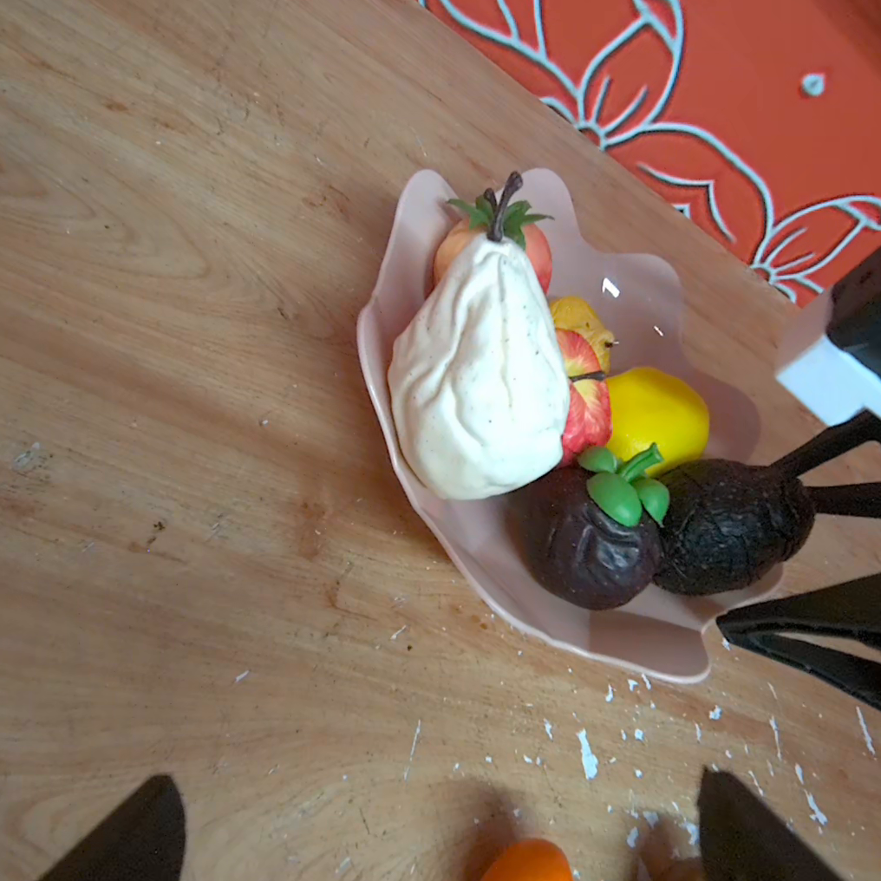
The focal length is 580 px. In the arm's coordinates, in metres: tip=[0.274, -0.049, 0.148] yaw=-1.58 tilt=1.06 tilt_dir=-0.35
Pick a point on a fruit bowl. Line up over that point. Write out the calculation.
Fruit bowl: at (636, 642)
Spot straight below the gripper: (233, 808)
Offset right in the picture ≈ 0.146 m
Offset up in the picture ≈ 0.057 m
Picture right, in the arm's axes = (cos(yaw), sin(yaw)) = (cos(-1.58), sin(-1.58)) = (-0.009, -1.000)
Picture up, in the arm's axes = (-sin(yaw), cos(yaw)) = (1.000, -0.009)
Move = offset right × picture right + offset up × picture up = 0.146 × (-0.009, -1.000) + 0.057 × (1.000, -0.009) = (0.056, -0.147) m
Target = tip + move = (0.274, -0.049) + (0.056, -0.147) = (0.330, -0.196) m
Length of the move = √(0.056² + (-0.147)²) = 0.157 m
Already lined up (within 0.02 m)? 0.157 ≥ 0.02, so no
